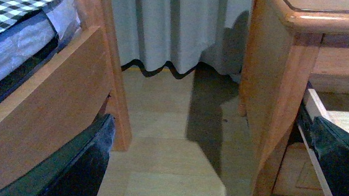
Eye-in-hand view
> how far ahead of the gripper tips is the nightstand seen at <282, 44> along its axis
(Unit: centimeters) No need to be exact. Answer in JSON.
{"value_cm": 26}
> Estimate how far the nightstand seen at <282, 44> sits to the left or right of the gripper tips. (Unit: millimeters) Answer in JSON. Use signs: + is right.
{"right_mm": 131}
